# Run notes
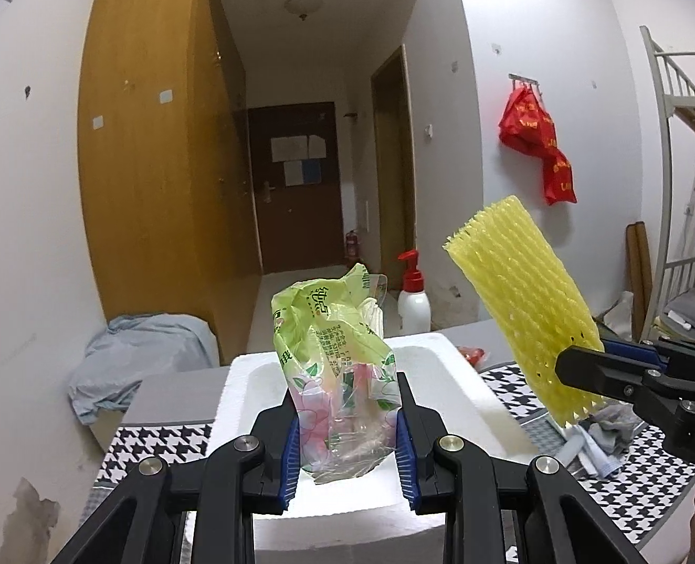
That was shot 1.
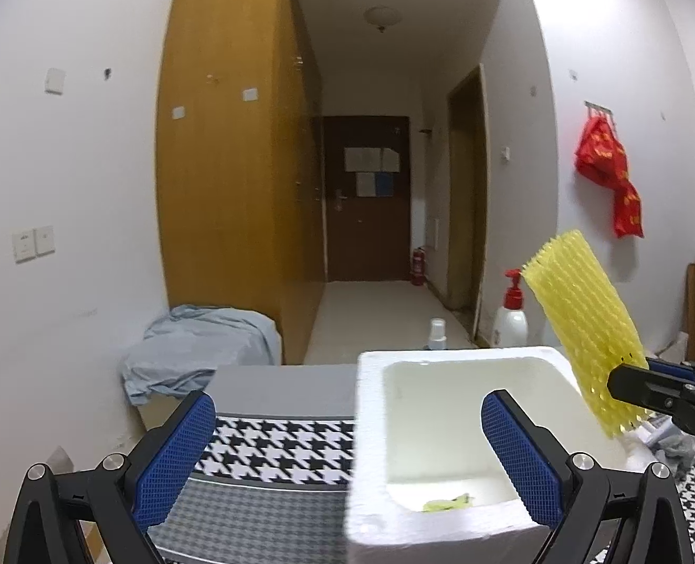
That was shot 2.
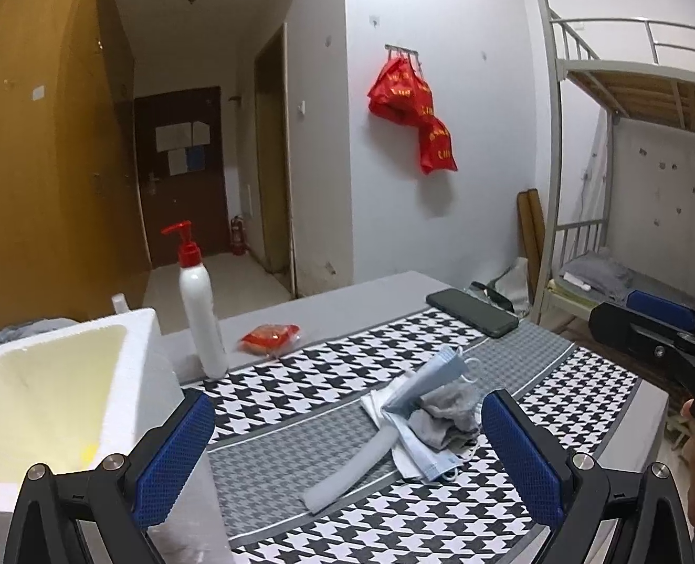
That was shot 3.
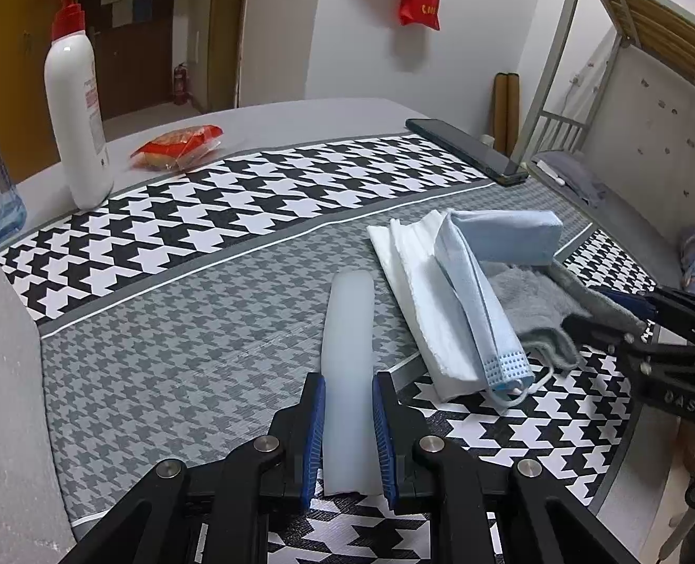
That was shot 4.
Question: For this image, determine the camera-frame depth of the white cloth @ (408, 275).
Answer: 16.3 cm

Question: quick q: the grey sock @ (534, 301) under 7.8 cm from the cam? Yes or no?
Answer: no

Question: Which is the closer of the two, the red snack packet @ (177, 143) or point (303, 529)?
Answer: point (303, 529)

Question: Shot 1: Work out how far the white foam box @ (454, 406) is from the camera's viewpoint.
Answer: 20.1 cm

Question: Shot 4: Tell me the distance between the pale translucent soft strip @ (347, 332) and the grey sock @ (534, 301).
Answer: 12.3 cm

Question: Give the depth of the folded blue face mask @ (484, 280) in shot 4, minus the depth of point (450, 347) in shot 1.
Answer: -10.5 cm

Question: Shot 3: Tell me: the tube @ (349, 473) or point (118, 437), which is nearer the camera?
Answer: point (118, 437)

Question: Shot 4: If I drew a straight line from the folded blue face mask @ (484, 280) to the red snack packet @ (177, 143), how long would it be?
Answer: 26.4 cm

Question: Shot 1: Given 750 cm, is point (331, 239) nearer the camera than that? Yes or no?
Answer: yes

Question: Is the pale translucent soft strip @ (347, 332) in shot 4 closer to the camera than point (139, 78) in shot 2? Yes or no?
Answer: yes

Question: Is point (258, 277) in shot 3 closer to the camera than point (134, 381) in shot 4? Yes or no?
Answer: no

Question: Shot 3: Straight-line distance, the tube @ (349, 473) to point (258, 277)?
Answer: 280.5 cm

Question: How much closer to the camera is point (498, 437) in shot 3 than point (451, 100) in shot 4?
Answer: 151.9 cm

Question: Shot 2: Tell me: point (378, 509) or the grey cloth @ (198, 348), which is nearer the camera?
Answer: point (378, 509)

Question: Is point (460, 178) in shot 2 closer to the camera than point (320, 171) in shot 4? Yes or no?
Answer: no

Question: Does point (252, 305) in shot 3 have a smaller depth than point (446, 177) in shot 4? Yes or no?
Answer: no

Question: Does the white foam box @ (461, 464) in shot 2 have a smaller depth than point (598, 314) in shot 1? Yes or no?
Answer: yes

